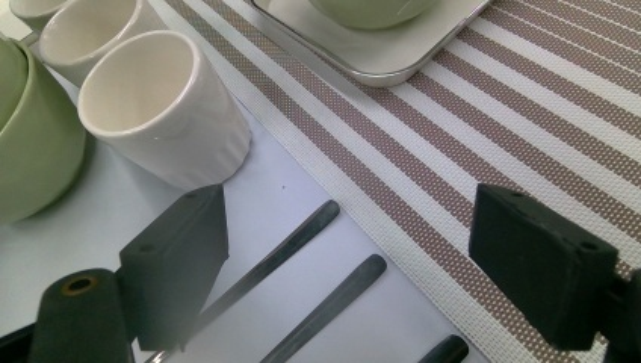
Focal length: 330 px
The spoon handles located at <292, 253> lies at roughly 6.7 in from the camera.
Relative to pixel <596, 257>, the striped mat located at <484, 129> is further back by 4.5 in.
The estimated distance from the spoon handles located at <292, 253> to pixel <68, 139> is 6.1 in.
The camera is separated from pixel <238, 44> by 9.7 in.
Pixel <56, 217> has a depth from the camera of 8.4 in.
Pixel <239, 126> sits 7.2 in from the camera.
